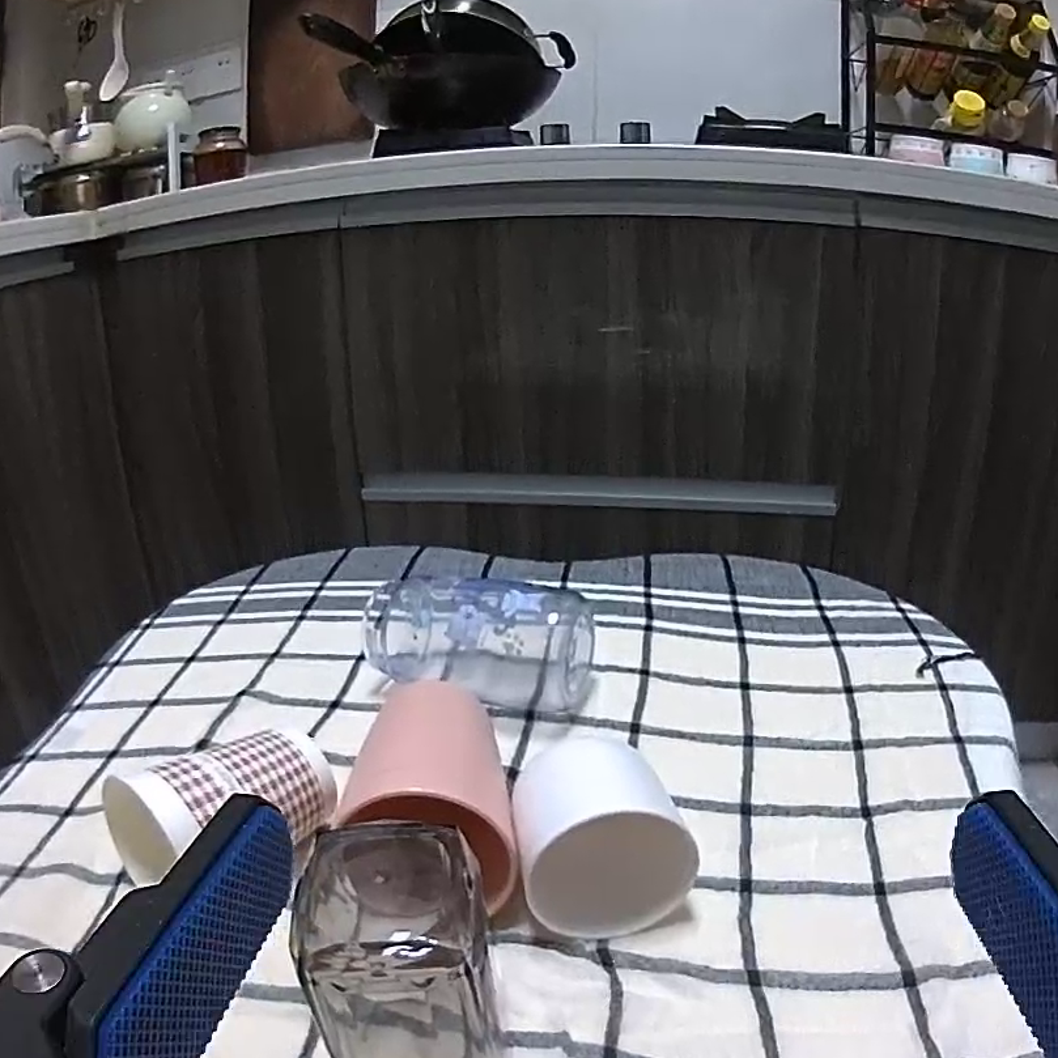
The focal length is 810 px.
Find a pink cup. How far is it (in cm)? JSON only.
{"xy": [430, 760], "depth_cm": 29.8}
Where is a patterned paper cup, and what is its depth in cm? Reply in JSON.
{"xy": [154, 807], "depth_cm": 26.3}
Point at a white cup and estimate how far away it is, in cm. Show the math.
Location: (606, 844)
Edge pixels: (519, 847), (683, 822)
Apparent size = √((683 − 519)² + (847 − 822)²) = 166 px
Real size ≈ 6.1 cm
Distance from the camera = focal length × real size ÷ apparent size = 810 × 6.1 ÷ 166 = 29.8 cm
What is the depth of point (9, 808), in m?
0.333
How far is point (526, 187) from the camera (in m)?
0.804
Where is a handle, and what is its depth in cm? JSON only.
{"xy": [322, 29], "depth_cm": 73.8}
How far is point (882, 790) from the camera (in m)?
0.382
